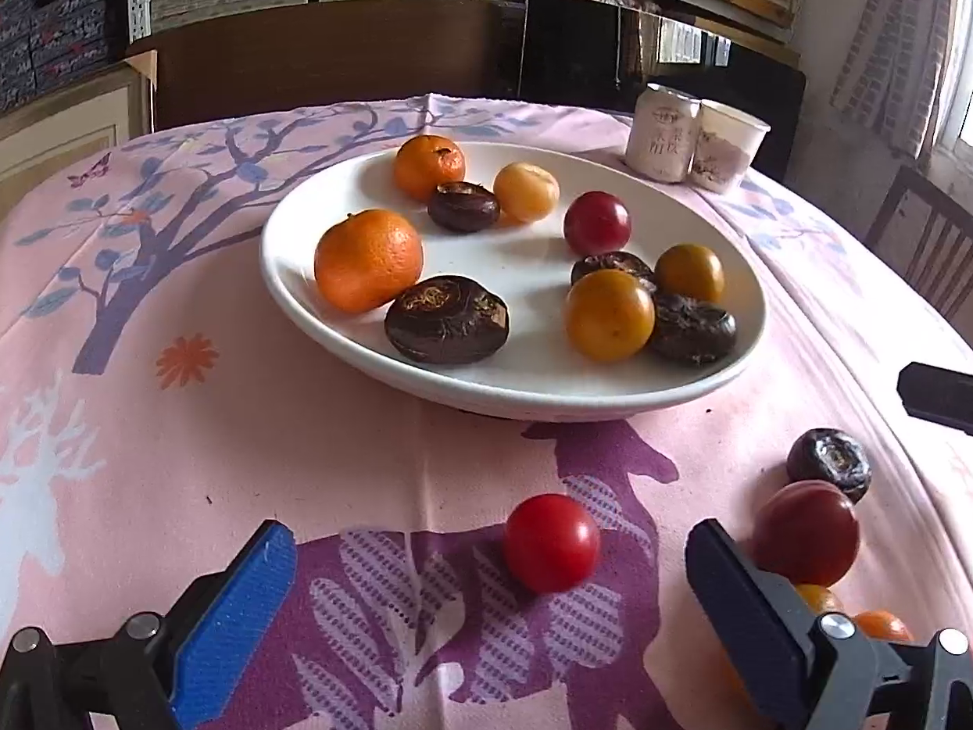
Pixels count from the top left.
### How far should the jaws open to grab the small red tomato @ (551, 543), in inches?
Approximately 1.1 inches

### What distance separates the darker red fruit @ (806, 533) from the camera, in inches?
Approximately 4.9 inches

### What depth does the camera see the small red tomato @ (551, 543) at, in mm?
Approximately 125 millimeters

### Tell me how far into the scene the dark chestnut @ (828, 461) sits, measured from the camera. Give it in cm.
Approximately 16.0 centimeters

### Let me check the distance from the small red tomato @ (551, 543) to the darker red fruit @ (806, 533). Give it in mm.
Approximately 84 millimeters

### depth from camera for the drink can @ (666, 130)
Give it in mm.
Approximately 372 millimeters

